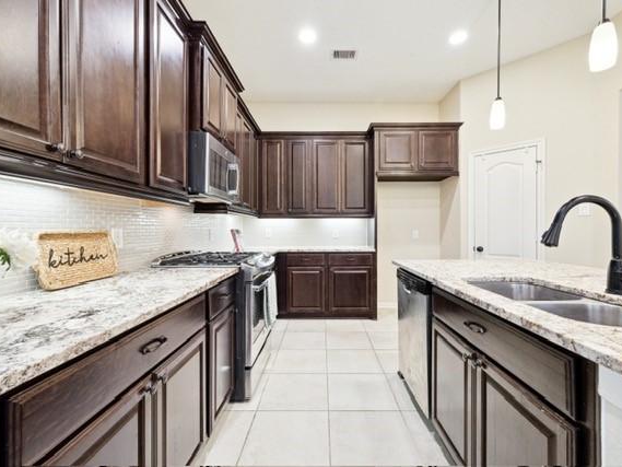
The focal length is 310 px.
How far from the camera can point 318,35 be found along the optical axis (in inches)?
122

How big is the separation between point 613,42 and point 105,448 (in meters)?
2.76

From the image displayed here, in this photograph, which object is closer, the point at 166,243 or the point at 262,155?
the point at 166,243

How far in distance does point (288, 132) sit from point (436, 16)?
2.16 meters

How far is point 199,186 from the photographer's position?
210 centimetres

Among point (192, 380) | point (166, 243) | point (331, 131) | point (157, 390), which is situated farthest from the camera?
point (331, 131)

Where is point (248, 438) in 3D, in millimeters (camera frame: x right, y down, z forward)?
(-356, 1177, 1805)

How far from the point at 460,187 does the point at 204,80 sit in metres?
3.24

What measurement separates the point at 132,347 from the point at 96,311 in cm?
19

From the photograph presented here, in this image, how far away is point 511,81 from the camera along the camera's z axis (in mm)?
3569

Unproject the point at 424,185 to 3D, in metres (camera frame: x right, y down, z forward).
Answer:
(1.67, -0.71, 4.51)

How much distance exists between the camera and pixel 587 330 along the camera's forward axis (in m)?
0.78

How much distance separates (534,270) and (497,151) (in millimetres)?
2373

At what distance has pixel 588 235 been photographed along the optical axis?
3.08 meters

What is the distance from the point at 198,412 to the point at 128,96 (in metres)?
1.55

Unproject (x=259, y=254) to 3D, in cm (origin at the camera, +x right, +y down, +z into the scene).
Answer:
(-49, 20, 298)

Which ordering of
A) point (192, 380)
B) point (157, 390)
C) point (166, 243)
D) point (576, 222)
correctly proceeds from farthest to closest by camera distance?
point (576, 222) > point (166, 243) > point (192, 380) > point (157, 390)

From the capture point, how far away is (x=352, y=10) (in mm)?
2738

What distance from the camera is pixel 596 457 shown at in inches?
28.1

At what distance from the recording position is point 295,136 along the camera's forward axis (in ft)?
14.1

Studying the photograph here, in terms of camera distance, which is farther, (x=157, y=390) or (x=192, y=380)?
(x=192, y=380)

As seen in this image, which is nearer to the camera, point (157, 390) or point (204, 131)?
point (157, 390)

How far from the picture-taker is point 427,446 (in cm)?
169
